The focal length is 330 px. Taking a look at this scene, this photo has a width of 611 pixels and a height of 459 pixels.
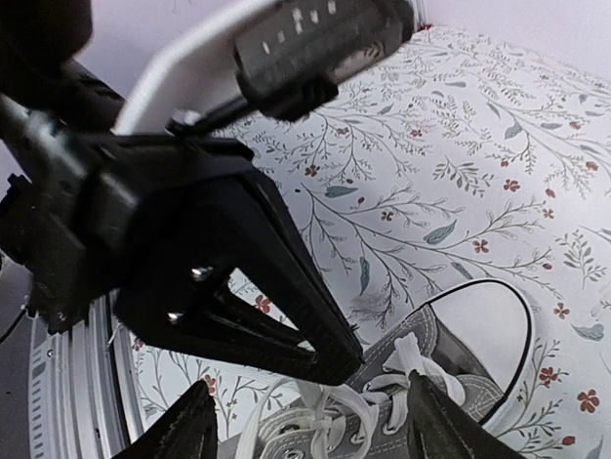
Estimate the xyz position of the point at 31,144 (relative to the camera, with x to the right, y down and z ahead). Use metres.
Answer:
(-0.107, -0.033, 0.096)

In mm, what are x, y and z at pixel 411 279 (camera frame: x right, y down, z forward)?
(80, 38, 242)

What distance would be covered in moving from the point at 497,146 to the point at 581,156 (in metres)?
0.097

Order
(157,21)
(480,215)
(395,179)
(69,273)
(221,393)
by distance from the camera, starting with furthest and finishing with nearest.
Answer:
(157,21)
(395,179)
(480,215)
(221,393)
(69,273)

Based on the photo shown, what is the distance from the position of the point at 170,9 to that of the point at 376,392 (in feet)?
1.867

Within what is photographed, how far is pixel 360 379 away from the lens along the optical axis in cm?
16.3

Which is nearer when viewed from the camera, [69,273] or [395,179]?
[69,273]

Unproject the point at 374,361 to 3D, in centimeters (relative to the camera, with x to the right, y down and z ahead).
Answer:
(3.7, 7.1, 16.7)

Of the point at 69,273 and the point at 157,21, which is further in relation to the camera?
the point at 157,21

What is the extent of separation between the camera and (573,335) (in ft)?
0.555

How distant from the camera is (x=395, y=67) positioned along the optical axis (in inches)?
18.70

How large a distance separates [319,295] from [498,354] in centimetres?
11.6

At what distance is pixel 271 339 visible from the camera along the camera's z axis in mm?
116

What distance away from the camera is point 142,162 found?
7.7cm

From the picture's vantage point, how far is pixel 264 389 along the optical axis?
21.7 centimetres

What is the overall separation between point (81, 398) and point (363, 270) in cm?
29.6

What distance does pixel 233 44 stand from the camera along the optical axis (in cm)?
8.5

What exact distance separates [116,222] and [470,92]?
0.446 meters

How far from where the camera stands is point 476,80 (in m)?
0.394

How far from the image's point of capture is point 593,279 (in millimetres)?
185

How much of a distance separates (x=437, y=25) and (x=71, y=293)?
0.752 m

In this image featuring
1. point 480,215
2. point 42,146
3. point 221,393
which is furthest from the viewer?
point 480,215

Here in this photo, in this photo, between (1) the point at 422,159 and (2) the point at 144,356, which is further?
(1) the point at 422,159
